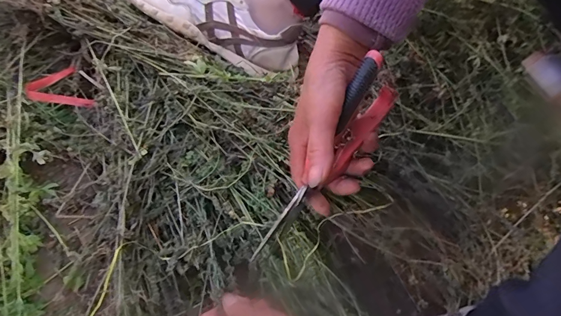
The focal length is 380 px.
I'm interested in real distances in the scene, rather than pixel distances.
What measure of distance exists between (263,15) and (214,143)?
18.3 cm

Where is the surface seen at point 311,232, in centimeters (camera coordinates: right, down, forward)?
(3.1, 7.4, 37.5)

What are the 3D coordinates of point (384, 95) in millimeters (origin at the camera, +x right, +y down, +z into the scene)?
(98, -59, 355)

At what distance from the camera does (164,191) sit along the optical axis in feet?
1.315

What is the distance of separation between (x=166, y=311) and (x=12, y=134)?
0.886 feet

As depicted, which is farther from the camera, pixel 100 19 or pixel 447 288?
pixel 100 19

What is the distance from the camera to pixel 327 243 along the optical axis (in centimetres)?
37.8

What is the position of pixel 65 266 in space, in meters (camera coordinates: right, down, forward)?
(-0.228, 0.115, 0.400)

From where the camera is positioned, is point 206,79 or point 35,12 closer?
point 206,79

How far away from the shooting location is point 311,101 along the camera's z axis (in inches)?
11.70

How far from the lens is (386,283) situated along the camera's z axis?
0.417 metres

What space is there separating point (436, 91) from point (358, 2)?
0.843 ft

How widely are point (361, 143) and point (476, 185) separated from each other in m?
0.145

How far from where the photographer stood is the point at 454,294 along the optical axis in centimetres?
36.0

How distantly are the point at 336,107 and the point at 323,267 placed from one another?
14.9cm

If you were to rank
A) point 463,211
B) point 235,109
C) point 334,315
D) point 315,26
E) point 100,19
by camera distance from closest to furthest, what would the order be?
point 334,315 < point 463,211 < point 235,109 < point 100,19 < point 315,26

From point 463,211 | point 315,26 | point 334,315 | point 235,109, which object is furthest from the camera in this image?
point 315,26

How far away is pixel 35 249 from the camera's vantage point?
1.280 ft

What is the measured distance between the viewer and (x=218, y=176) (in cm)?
39.8

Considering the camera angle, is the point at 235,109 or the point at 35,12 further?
the point at 35,12

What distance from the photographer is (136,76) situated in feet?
1.540

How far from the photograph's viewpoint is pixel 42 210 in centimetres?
42.3

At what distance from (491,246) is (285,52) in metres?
0.321
